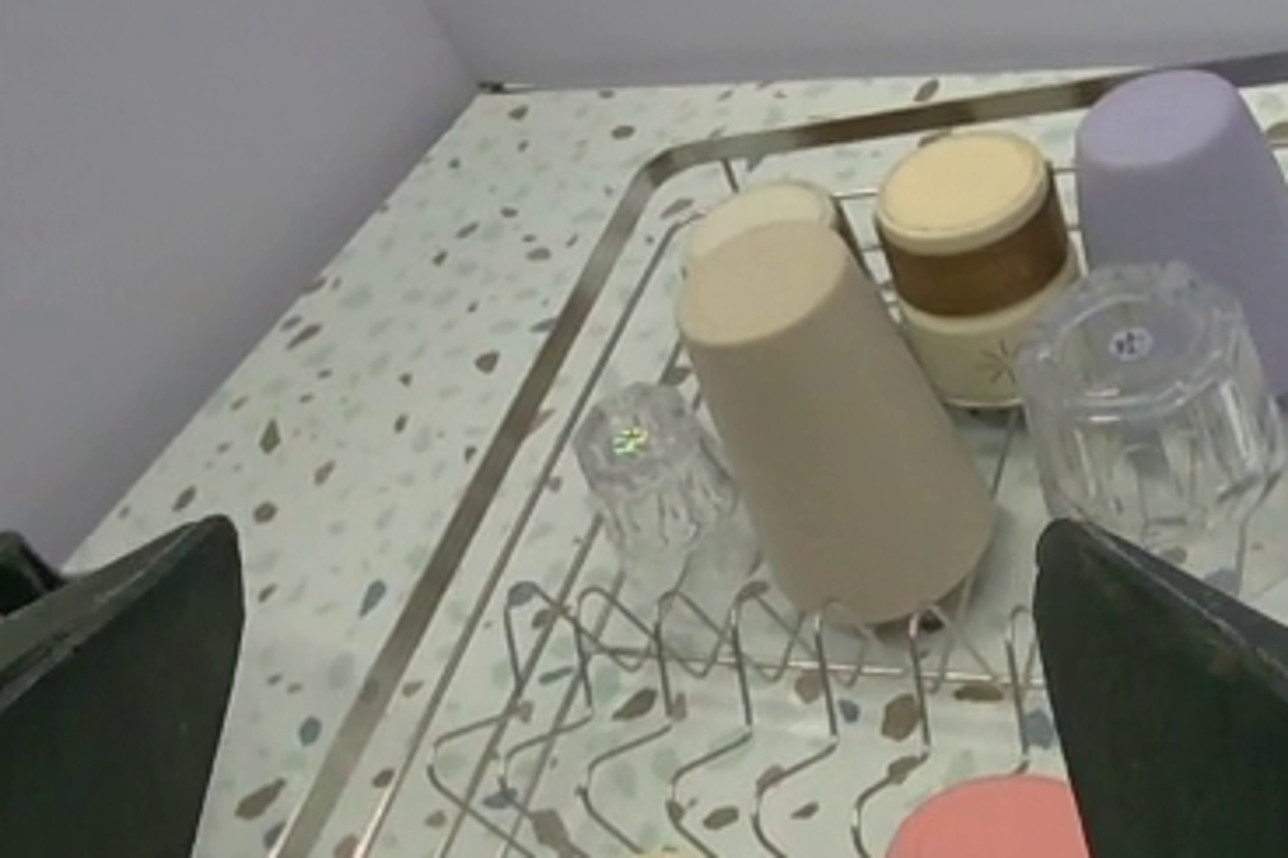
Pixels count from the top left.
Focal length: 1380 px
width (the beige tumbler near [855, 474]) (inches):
2.8
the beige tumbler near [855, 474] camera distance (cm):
45.1
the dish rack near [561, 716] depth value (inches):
22.2
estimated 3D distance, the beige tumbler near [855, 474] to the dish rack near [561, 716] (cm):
18.5
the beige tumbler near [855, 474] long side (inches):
5.7
